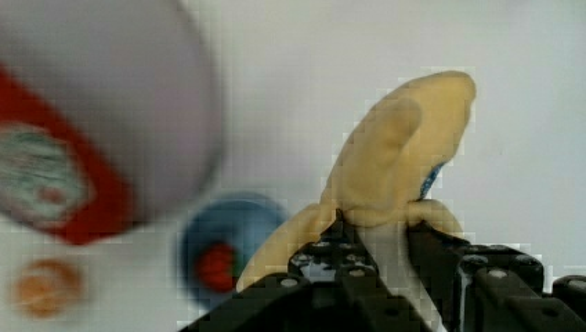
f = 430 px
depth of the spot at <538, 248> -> 33.6 centimetres.
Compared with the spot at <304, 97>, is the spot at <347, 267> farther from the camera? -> No.
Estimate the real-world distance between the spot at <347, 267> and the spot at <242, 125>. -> 23.7 centimetres.
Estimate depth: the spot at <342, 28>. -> 34.0 centimetres.
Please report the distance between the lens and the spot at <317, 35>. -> 34.0 centimetres.
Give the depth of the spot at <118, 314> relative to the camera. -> 33.9 centimetres.
